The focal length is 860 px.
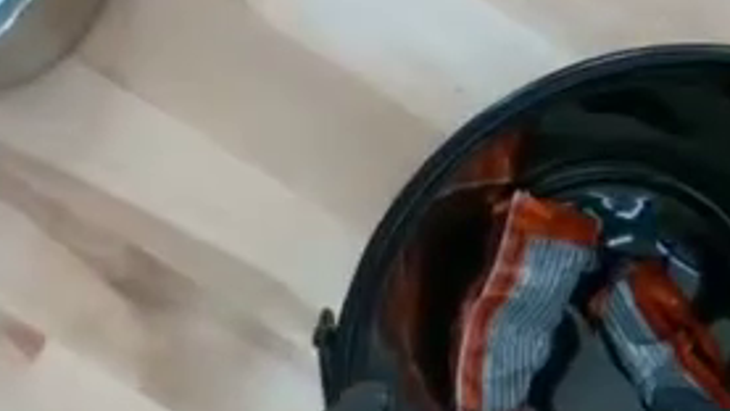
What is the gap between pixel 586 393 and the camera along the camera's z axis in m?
0.277

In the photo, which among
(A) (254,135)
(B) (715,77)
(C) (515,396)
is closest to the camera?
(B) (715,77)

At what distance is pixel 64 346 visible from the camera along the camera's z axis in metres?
0.310

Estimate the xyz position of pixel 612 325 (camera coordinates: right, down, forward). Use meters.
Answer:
(0.078, 0.038, 0.261)

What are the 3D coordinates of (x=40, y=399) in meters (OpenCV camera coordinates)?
(-0.113, 0.069, 0.311)

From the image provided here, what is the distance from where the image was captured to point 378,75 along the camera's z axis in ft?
0.972

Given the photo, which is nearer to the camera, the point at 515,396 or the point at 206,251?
the point at 515,396

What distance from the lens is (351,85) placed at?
29.7cm

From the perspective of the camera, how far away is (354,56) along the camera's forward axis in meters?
0.297

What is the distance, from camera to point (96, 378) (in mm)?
308

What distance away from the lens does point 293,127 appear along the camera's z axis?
0.300 meters

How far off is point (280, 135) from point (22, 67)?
0.282 ft

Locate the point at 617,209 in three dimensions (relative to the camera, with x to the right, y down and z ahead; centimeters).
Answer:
(8.4, 0.1, 27.7)

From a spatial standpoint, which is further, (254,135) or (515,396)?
(254,135)

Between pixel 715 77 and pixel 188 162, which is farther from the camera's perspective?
pixel 188 162

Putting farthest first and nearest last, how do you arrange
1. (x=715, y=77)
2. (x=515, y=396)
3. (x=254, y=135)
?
(x=254, y=135) > (x=515, y=396) > (x=715, y=77)

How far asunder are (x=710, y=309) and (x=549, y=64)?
0.098 metres

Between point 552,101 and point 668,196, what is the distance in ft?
0.396

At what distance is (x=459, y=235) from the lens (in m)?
0.274

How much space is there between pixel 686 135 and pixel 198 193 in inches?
6.41

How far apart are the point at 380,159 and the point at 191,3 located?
8.3cm

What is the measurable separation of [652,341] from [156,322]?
168mm

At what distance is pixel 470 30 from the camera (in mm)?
292
